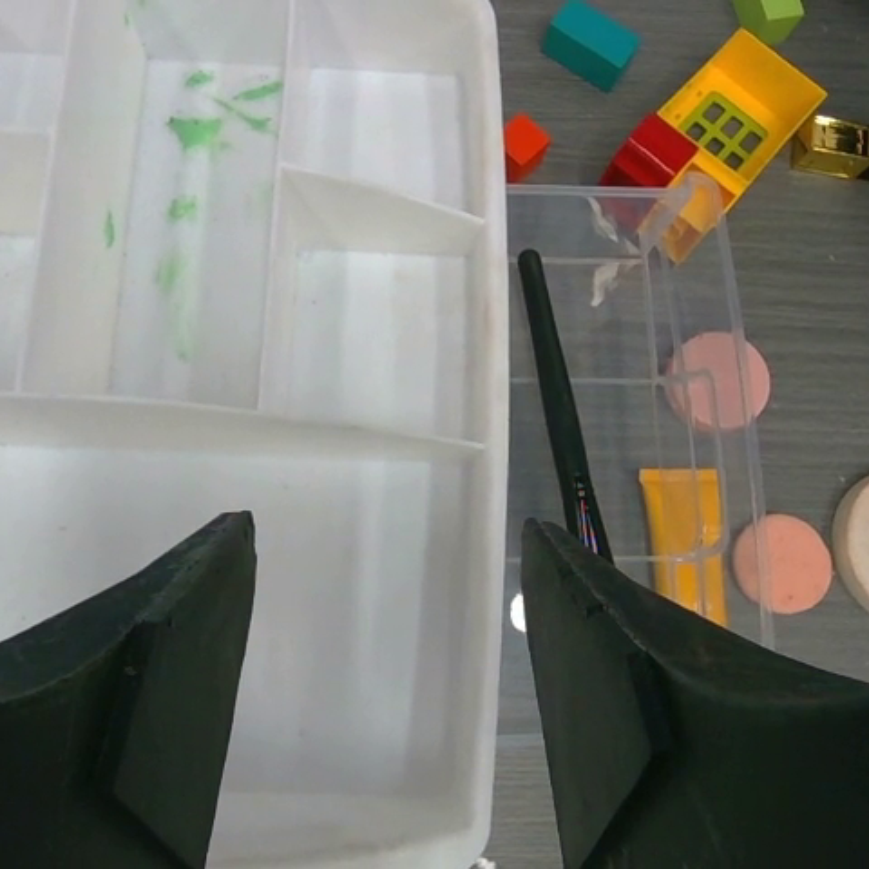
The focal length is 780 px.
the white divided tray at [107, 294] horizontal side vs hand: left
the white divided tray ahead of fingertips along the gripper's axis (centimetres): 8.4
